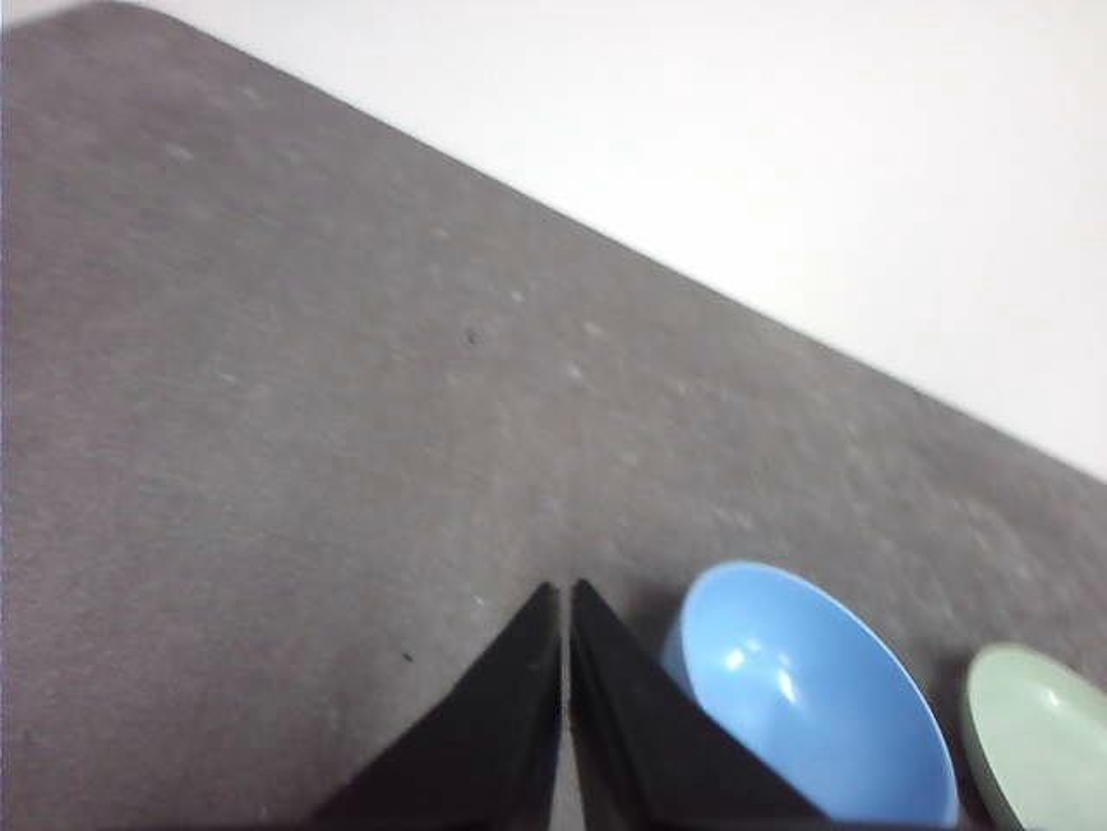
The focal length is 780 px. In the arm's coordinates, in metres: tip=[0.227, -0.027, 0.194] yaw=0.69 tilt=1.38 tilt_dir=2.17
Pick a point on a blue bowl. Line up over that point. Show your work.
Blue bowl: pixel (782, 665)
Spot straight below the gripper: below the picture
Offset right in the picture ≈ 0.192 m
Offset up in the picture ≈ 0.171 m
Picture right, in the arm's axes = (cos(yaw), sin(yaw)) = (cos(0.69), sin(0.69)) = (0.771, 0.637)
Picture up, in the arm's axes = (-sin(yaw), cos(yaw)) = (-0.637, 0.771)
Move = offset right × picture right + offset up × picture up = 0.192 × (0.771, 0.637) + 0.171 × (-0.637, 0.771) = (0.039, 0.254) m
New position = tip + move = (0.227, -0.027) + (0.039, 0.254) = (0.266, 0.227) m
Length of the move = √(0.039² + 0.254²) = 0.257 m
Lined up before moving (within 0.02 m)? 0.257 ≥ 0.02, so no
